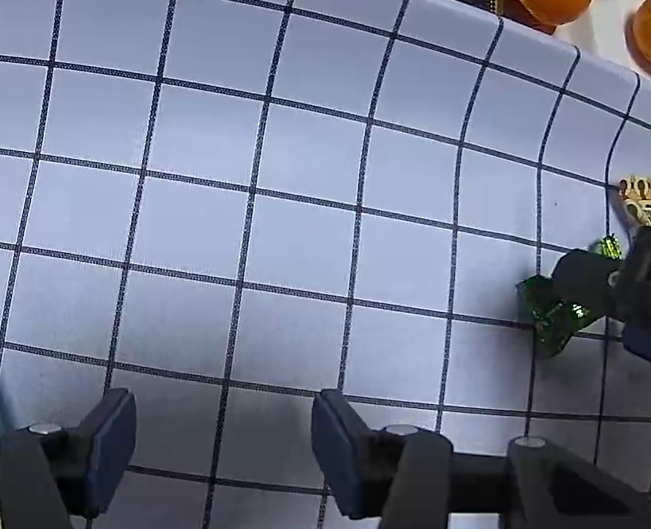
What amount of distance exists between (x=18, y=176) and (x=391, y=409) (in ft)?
0.544

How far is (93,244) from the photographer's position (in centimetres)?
20.3

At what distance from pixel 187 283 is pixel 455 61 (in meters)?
0.136

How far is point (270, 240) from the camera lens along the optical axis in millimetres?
219

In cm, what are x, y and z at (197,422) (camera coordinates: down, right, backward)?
(5.6, -4.4, -20.1)

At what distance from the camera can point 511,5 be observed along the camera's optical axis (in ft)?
0.799

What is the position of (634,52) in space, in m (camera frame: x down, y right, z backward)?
(-0.117, 0.179, -0.288)

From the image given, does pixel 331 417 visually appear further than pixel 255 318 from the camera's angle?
No

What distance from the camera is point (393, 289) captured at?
0.747ft

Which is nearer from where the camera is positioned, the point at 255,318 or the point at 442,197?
the point at 255,318

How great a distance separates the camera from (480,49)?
22.3 centimetres

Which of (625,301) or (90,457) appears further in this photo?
(625,301)

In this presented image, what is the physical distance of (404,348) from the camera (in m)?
0.224

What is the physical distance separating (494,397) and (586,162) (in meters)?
0.118

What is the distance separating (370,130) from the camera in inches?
9.13

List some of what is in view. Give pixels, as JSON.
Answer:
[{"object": "candy", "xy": [552, 306]}]

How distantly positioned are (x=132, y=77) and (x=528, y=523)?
0.640 ft

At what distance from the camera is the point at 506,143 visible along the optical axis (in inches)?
9.75
